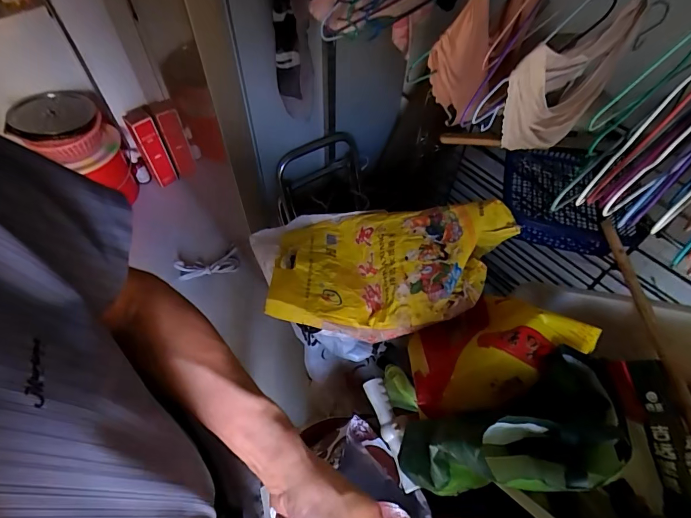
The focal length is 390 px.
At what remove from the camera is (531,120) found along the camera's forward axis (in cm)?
59.9

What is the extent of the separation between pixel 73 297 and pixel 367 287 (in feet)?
2.07

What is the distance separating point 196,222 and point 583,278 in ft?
5.16

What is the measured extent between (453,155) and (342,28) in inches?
27.01

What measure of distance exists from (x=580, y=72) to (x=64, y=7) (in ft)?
5.41

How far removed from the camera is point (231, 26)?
83.4cm

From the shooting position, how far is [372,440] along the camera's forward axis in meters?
0.74

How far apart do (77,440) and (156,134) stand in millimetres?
1769

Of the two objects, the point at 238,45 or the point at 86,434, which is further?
the point at 238,45

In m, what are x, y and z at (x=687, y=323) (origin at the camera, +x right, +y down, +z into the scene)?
(0.529, 0.101, 0.624)

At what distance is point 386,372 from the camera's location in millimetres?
849

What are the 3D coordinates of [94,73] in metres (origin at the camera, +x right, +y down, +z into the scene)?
(-1.015, -0.749, 1.540)

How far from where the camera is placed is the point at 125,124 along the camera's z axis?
1690 mm

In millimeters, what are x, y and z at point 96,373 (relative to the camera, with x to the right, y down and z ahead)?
(-156, 72, 239)

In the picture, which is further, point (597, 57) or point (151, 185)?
point (151, 185)

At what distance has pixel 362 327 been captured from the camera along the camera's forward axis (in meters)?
0.77

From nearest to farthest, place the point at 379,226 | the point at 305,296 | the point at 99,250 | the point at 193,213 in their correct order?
1. the point at 99,250
2. the point at 305,296
3. the point at 379,226
4. the point at 193,213

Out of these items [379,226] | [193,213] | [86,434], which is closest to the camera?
[86,434]

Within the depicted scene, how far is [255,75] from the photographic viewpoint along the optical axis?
92.0cm

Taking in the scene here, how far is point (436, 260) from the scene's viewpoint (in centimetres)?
74.7

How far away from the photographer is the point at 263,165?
118.4 centimetres

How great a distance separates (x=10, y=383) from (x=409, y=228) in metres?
0.71

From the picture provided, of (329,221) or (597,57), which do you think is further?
(329,221)
